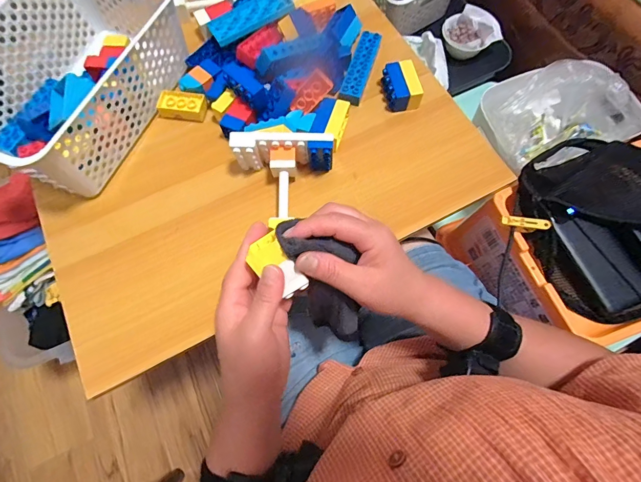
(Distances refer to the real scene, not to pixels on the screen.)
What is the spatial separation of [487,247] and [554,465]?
1.273 feet

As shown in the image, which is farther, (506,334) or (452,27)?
(452,27)

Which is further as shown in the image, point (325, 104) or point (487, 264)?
point (487, 264)

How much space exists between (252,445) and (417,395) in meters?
0.143

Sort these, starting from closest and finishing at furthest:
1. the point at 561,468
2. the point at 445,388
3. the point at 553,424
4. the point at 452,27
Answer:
the point at 561,468 → the point at 553,424 → the point at 445,388 → the point at 452,27

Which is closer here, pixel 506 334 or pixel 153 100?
pixel 506 334

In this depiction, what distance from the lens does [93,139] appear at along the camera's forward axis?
434mm

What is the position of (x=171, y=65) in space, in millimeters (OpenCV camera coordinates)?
(-219, -257, 514)

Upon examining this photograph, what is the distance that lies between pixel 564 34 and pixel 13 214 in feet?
3.788

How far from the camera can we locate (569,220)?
47.5cm

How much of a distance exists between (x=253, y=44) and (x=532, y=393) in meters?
0.537

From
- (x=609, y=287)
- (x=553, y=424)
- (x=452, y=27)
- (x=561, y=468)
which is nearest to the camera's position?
(x=561, y=468)

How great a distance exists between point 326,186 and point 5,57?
18.55 inches

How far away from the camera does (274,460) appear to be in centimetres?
30.2

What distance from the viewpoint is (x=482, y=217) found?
528 mm

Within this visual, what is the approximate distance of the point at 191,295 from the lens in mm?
452

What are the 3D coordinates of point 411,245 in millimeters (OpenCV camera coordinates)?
(131, 6, 504)

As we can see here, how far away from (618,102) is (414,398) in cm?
63.9

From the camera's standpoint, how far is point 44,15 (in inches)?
19.82

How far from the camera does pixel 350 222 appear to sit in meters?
0.288

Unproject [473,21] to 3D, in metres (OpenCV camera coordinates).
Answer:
(0.353, -0.505, 0.808)

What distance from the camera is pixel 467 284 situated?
19.55 inches

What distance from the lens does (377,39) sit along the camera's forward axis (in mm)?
549
